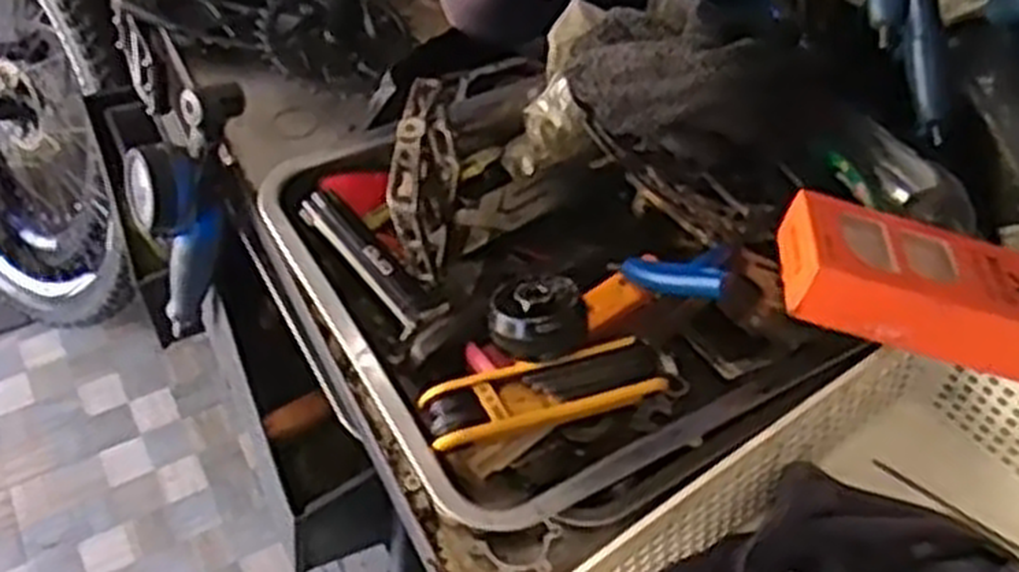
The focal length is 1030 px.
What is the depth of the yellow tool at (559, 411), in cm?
55.5
